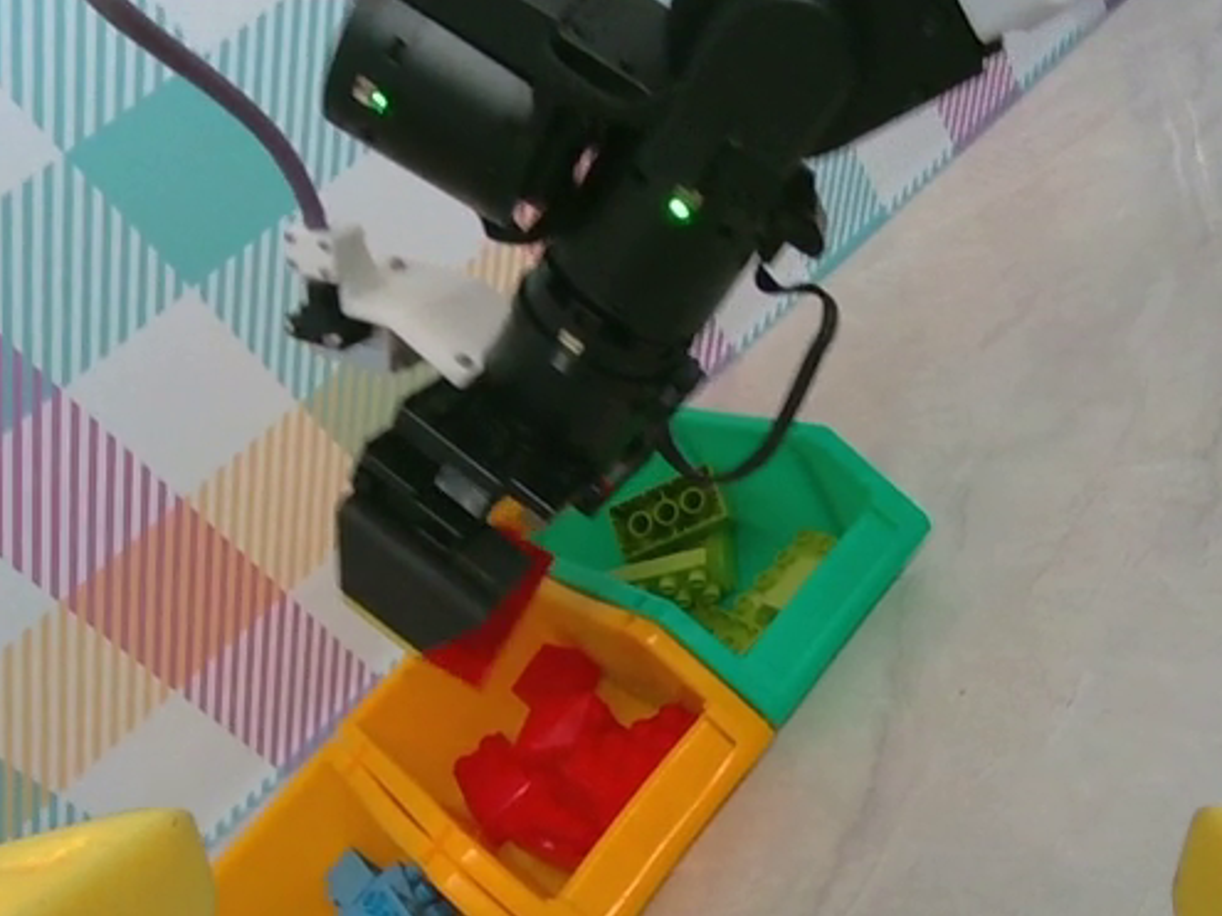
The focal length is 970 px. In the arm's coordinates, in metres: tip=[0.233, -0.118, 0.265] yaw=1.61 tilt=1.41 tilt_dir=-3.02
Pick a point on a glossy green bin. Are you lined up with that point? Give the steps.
Glossy green bin: at (860, 529)
Where the gripper would land if it went straight down: below the image
Error right in the image ≈ -0.022 m
Error up in the image ≈ 0.288 m
Image right, in the arm's axes = (cos(yaw), sin(yaw)) = (cos(1.61), sin(1.61)) = (-0.039, 0.999)
Image up, in the arm's axes = (-sin(yaw), cos(yaw)) = (-0.999, -0.039)
Move = error right × image right + error up × image up = -0.022 × (-0.039, 0.999) + 0.288 × (-0.999, -0.039) = (-0.287, -0.033) m
Goal = tip + move = (0.233, -0.118) + (-0.287, -0.033) = (-0.054, -0.151) m
Distance to move = √((-0.287)² + (-0.033)²) = 0.289 m
Lined up (within 0.02 m)? 0.289 ≥ 0.02, so no
